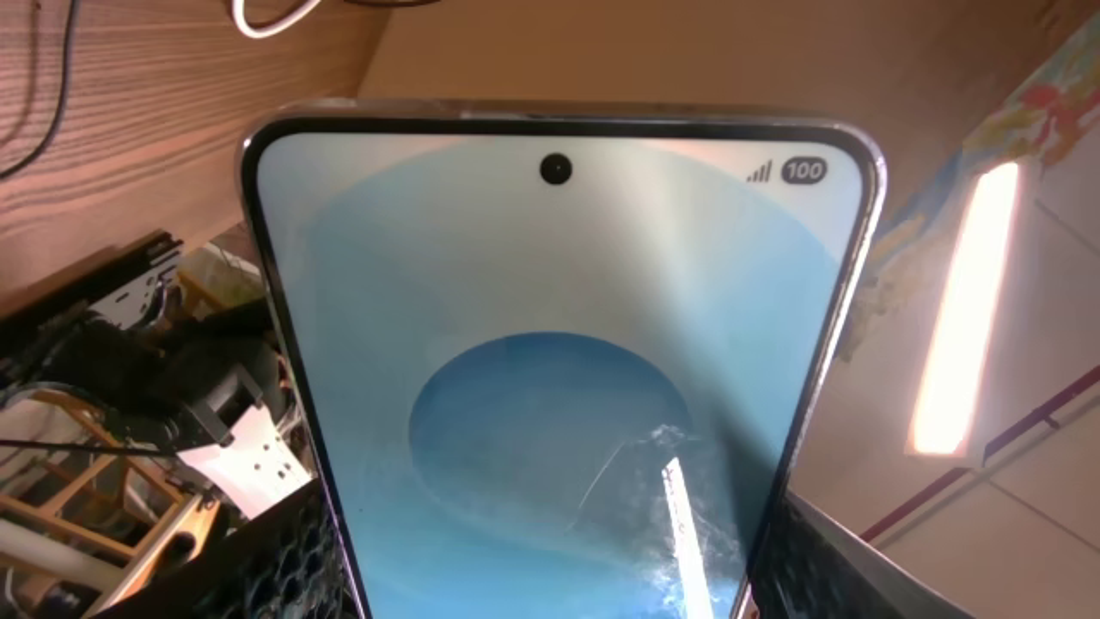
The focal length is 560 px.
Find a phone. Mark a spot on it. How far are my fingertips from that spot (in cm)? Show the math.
Where the fingertips would meet: at (545, 507), depth ≈ 9.5 cm
Phone: at (559, 282), depth ≈ 7.1 cm
Ahead = object depth − fingertip depth = 7.1 − 9.5 = -2.4 cm
Right of the fingertips ≈ 0.2 cm
Down from the fingertips ≈ -3.7 cm
Straight-line distance = √(ahead² + right² + down²) = √((-2.4)² + 0.2² + (-3.7)²) = 4.4 cm
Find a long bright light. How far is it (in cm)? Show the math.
Pixel: (953, 367)
Opposite edges: (936, 452), (994, 170)
Apparent size = √((994 − 936)² + (452 − 170)²) = 288 px
Physical size ≈ 107.4 cm
Distance from the camera = focal length × physical size ÷ apparent size = 560 × 107.4 ÷ 288 = 208.8 cm
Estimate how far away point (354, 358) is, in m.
0.077
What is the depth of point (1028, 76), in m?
0.752
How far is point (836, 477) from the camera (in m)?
2.626
